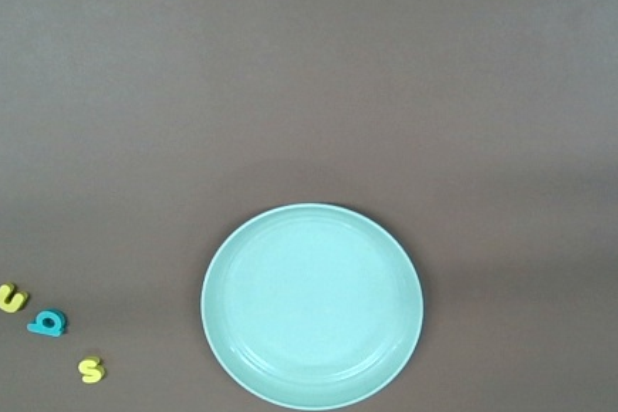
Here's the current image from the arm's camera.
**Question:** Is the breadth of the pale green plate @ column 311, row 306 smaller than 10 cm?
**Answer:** Nope

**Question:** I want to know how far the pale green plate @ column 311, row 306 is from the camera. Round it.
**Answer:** 52 cm

